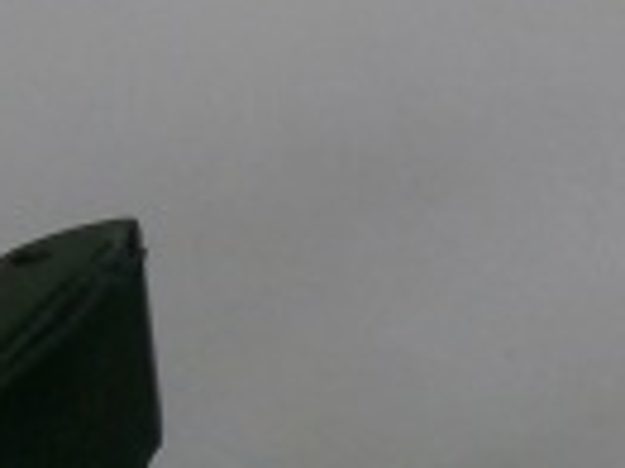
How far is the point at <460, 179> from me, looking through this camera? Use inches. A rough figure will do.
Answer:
8 in
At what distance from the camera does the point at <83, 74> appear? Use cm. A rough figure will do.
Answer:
21 cm
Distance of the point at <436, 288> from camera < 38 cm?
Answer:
yes
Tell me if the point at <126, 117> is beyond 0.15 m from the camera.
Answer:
yes
